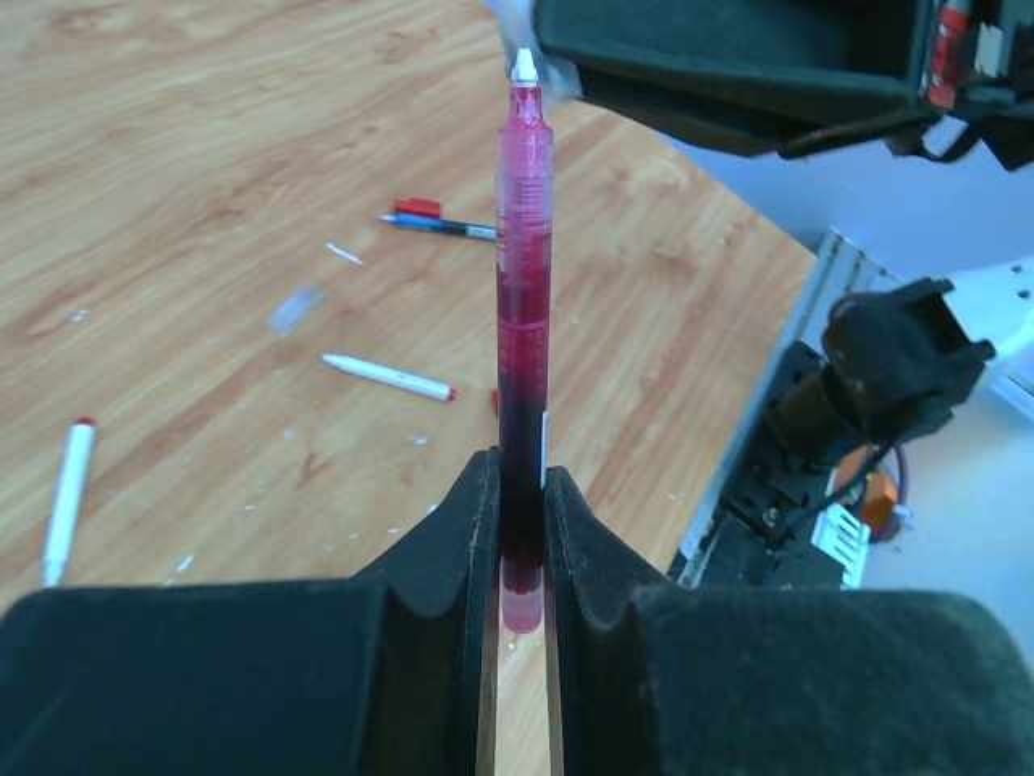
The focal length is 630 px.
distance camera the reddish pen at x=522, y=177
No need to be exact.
10 cm.
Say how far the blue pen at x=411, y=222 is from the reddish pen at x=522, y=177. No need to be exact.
37 cm.
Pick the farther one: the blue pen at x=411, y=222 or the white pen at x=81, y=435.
The blue pen.
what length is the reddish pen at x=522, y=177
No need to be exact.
11 cm.
